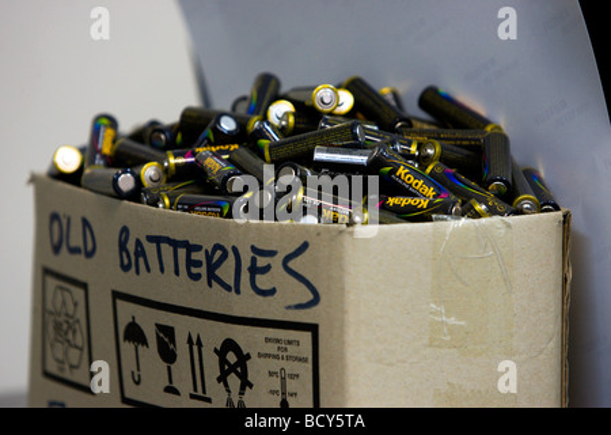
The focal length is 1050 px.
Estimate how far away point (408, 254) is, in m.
0.449
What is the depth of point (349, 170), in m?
0.515
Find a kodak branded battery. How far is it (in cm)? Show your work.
Location: (310, 142)
Endpoints: (262, 152), (361, 129)
Apparent size = sqrt((361 - 262)^2 + (152 - 129)^2) = 102 px
Real size: about 5.1 cm
Distance from the camera = focal length * real size / apparent size = 1050 * 5.1 / 102 = 52.5 cm
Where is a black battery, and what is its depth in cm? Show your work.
Location: (452, 110)
Endpoints: (420, 95), (501, 131)
Apparent size = sqrt((501 - 420)^2 + (131 - 95)^2) = 89 px
Real size: about 4.9 cm
Distance from the camera = focal length * real size / apparent size = 1050 * 4.9 / 89 = 57.8 cm
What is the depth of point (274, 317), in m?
0.458
